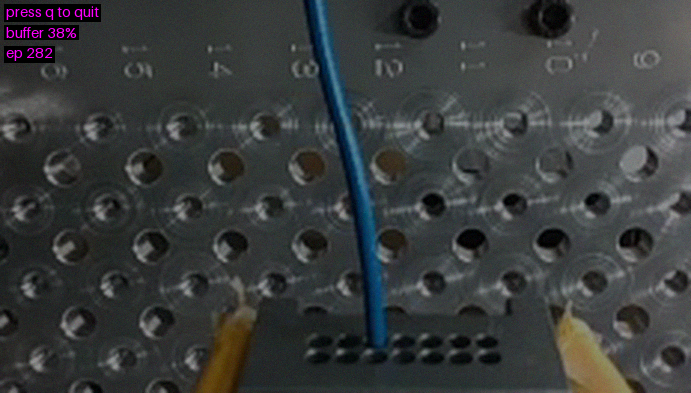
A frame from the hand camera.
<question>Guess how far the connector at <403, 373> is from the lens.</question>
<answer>Estimated at 11.3 cm.</answer>
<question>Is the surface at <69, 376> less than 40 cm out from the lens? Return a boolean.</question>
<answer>true</answer>
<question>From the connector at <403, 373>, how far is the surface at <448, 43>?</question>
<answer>Best guess: 11.5 cm.</answer>
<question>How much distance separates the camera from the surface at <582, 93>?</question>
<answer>That's 21.0 cm.</answer>
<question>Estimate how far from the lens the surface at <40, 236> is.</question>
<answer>About 22.9 cm.</answer>
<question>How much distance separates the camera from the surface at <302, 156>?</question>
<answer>About 21.9 cm from the camera.</answer>
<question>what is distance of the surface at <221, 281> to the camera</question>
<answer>It's roughly 22.8 cm from the lens.</answer>
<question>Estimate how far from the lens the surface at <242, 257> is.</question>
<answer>Approximately 22.6 cm.</answer>
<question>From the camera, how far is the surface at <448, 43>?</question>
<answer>Roughly 21.0 cm.</answer>
